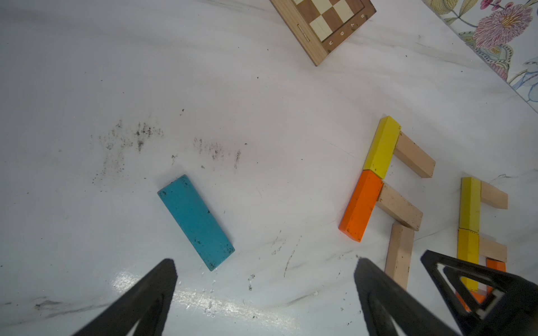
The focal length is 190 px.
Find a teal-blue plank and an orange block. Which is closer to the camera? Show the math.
Teal-blue plank: pixel (182, 200), depth ≈ 18.3 cm
Orange block: pixel (356, 218), depth ≈ 24.7 cm
Depths: 18.3 < 24.7
Closer to the camera: teal-blue plank
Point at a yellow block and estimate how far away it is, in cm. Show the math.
Position in the image: (387, 133)
Edge pixels: (373, 172), (393, 119)
Span in the image = √((393 - 373)² + (172 - 119)²) = 57 px
Actual span ≈ 8.7 cm
Depth = focal length × actual span / span in the image = 190 × 8.7 / 57 = 29.0 cm
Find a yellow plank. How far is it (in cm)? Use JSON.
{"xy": [468, 237], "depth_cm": 32.1}
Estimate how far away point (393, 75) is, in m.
0.320
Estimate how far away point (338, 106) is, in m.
0.275
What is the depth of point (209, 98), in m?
0.215
